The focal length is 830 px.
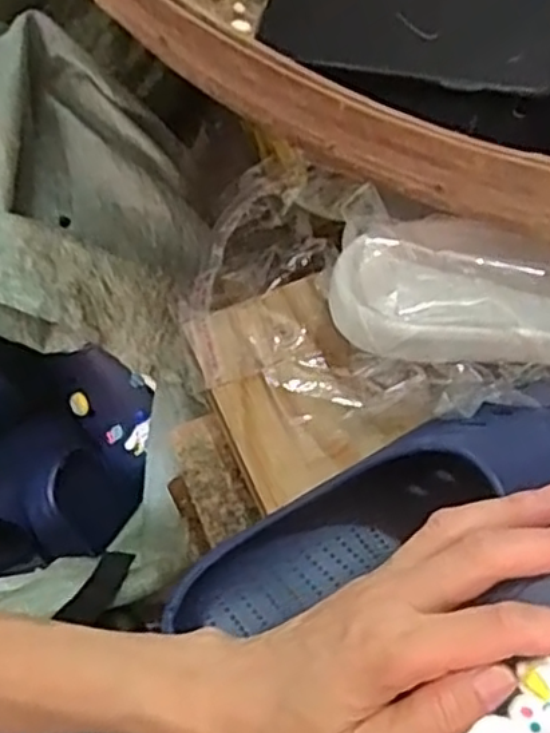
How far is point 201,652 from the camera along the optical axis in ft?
1.053

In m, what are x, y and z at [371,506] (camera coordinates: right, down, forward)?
(0.048, 0.069, 0.403)

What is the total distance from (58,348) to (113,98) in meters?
0.293

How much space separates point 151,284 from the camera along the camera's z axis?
833mm

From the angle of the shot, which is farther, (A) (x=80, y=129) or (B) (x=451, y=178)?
(A) (x=80, y=129)

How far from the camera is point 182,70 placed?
0.470 m

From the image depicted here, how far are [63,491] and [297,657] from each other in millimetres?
603

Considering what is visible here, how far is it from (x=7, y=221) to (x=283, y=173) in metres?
0.395

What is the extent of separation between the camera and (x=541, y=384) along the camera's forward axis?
403 millimetres

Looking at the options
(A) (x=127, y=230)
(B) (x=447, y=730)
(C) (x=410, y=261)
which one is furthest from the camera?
(A) (x=127, y=230)

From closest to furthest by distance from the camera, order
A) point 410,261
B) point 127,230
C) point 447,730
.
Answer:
1. point 447,730
2. point 410,261
3. point 127,230

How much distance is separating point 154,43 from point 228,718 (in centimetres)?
35.2

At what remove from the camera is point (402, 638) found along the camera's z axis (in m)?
0.272

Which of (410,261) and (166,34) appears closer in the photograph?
(410,261)

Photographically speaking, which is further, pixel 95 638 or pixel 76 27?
pixel 76 27

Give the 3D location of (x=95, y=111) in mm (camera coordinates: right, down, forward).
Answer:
(-195, -277, 956)

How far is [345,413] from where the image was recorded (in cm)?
45.0

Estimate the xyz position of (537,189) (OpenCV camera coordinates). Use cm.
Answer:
(12.2, -8.2, 39.0)

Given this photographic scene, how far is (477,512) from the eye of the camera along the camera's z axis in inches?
11.81

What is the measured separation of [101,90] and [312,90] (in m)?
0.599

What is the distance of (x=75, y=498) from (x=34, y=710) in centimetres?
54.6

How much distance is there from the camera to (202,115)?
1.423 m

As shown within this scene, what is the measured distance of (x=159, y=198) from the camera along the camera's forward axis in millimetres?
900
